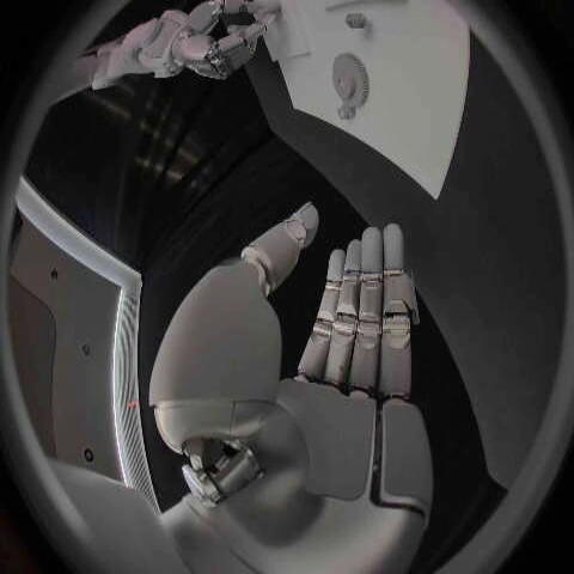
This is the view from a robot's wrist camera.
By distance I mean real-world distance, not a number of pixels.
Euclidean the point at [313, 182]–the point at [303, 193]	9.0 cm
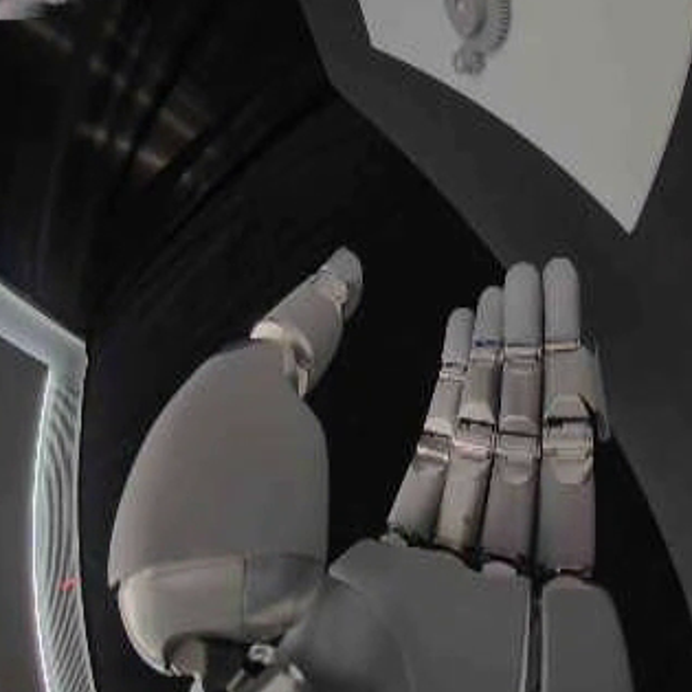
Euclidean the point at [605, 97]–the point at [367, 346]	70.6 cm
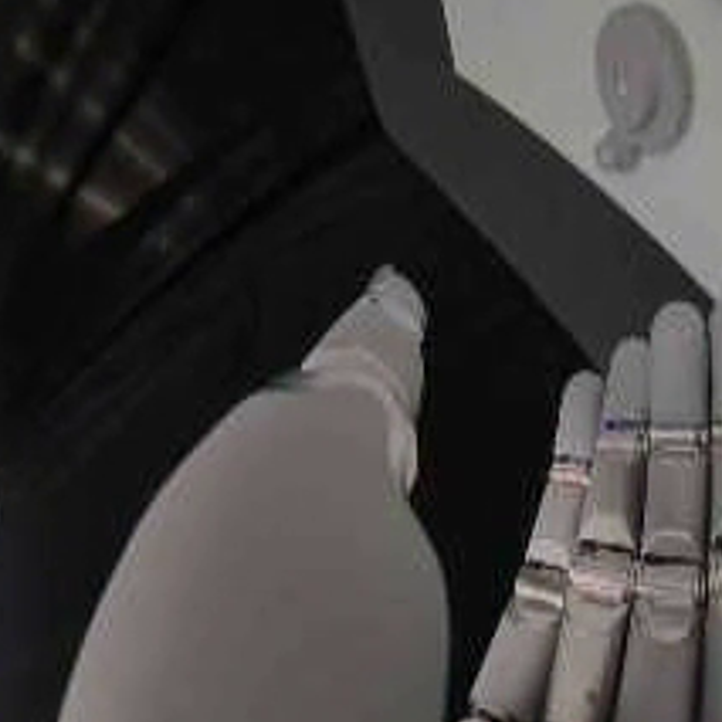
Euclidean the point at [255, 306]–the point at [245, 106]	44.6 cm
